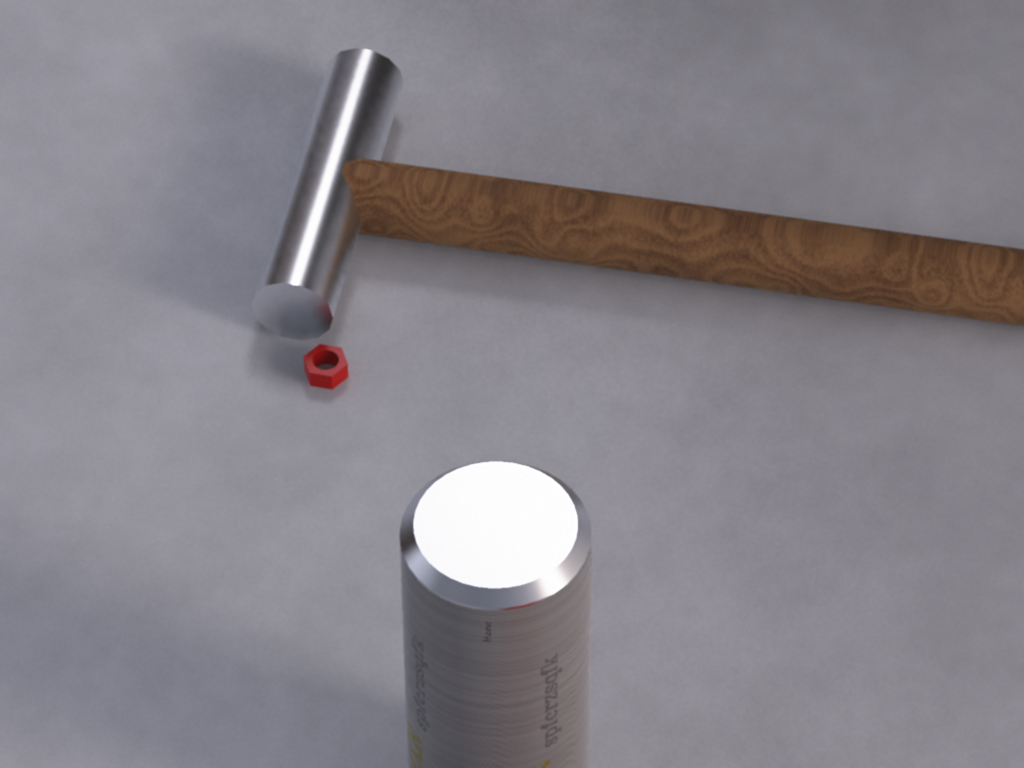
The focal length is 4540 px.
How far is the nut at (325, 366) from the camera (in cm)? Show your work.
True span ≈ 1.4 cm
Edges: (304, 368), (347, 365)
Span in pixels = √((347 - 304)² + (368 - 365)²) = 43 px
Distance from the camera = focal length × true span / span in pixels = 4540 × 1.4 / 43 = 147.8 cm
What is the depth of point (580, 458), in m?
1.44
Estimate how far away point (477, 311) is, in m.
1.49
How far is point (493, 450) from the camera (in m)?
1.45
